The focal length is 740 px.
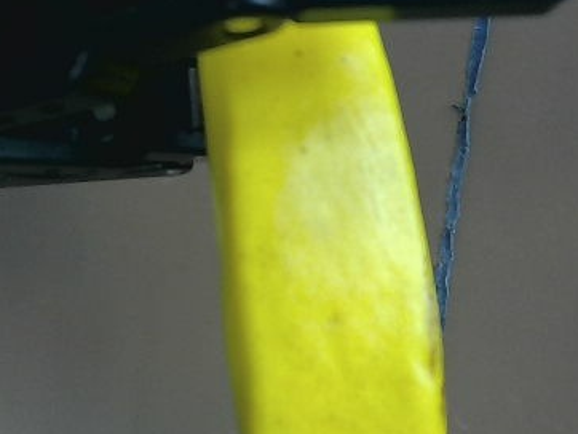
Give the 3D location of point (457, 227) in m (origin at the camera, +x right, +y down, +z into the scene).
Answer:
(0.085, 0.005, 0.375)

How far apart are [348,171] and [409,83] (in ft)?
0.953

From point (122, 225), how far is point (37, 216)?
79 millimetres

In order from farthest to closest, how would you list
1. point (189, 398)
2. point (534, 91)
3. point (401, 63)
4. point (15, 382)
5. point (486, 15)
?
1. point (15, 382)
2. point (189, 398)
3. point (401, 63)
4. point (534, 91)
5. point (486, 15)

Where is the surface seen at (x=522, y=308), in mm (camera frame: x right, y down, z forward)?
(112, 44, 359)

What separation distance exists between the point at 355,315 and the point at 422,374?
1.3 cm

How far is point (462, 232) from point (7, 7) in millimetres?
321

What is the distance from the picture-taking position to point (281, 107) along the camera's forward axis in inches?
4.40

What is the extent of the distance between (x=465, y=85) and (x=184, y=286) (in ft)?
0.672

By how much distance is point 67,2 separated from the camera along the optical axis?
0.254ft

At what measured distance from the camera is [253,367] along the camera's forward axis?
0.360 ft

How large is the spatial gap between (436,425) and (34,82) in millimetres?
76

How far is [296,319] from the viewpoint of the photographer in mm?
110

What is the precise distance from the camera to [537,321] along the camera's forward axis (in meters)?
0.355

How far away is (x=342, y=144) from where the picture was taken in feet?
0.368

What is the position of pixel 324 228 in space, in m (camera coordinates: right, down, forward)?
(0.005, 0.002, 0.111)

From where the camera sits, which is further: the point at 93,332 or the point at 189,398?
the point at 93,332

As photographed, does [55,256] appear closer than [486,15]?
No

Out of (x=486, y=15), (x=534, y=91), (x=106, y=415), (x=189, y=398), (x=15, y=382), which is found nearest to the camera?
(x=486, y=15)

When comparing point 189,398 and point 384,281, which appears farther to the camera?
point 189,398

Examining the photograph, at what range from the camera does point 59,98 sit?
4.06 inches

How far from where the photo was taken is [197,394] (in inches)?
17.58

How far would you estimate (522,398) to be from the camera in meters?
0.358
